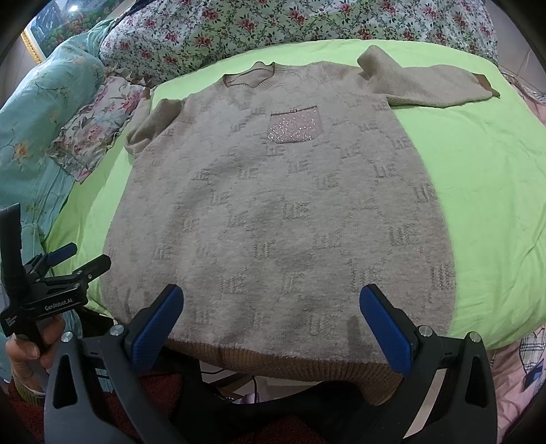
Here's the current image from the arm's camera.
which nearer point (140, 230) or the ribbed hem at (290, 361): the ribbed hem at (290, 361)
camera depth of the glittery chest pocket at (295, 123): 11.4 in
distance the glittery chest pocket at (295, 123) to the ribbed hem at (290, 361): 11.9 in
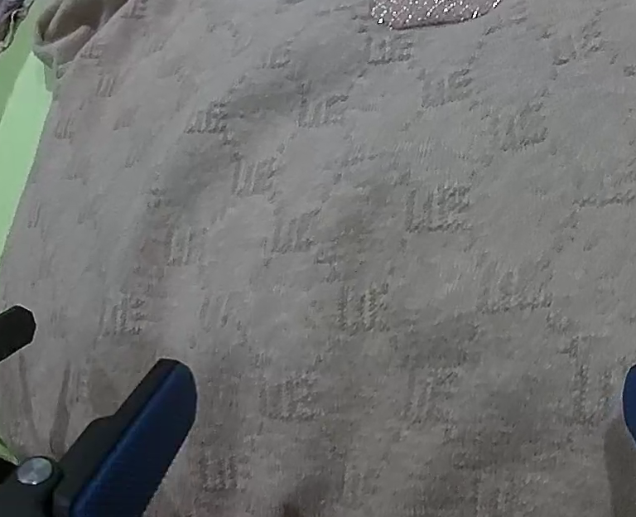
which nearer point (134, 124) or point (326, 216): point (326, 216)
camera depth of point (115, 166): 12.3 in
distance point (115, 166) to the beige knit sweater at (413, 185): 8.2 in
